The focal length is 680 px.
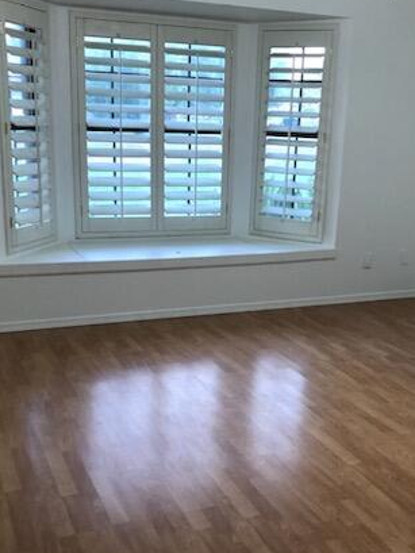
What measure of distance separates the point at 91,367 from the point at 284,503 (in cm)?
172

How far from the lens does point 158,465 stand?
279 centimetres

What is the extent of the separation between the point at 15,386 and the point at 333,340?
209 centimetres

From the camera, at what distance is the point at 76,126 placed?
196 inches

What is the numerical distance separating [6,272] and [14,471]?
1917mm

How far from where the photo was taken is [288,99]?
207 inches

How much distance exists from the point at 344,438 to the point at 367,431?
0.49 ft

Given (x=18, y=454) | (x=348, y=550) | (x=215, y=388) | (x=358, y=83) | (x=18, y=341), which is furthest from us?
(x=358, y=83)

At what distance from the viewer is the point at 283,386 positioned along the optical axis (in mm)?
3695

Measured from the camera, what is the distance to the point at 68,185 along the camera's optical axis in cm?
509

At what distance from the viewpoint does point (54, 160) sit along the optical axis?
5.01 metres

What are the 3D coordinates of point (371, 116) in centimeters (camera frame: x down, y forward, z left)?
(-121, 520, -125)

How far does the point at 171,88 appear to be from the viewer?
511 cm

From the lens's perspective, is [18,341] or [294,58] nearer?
[18,341]

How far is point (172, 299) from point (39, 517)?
2.59 meters

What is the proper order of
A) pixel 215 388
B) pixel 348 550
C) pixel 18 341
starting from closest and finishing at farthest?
pixel 348 550
pixel 215 388
pixel 18 341

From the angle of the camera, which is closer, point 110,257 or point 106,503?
point 106,503

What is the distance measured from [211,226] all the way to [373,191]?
4.32 ft

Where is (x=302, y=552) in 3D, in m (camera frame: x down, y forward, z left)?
(0.94, 2.23, -0.32)

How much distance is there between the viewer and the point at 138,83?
4.98 metres

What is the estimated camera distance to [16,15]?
14.5 ft

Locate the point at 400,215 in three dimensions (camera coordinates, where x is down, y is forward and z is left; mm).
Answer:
(-494, 5508, -1577)

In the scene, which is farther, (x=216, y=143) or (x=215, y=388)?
(x=216, y=143)
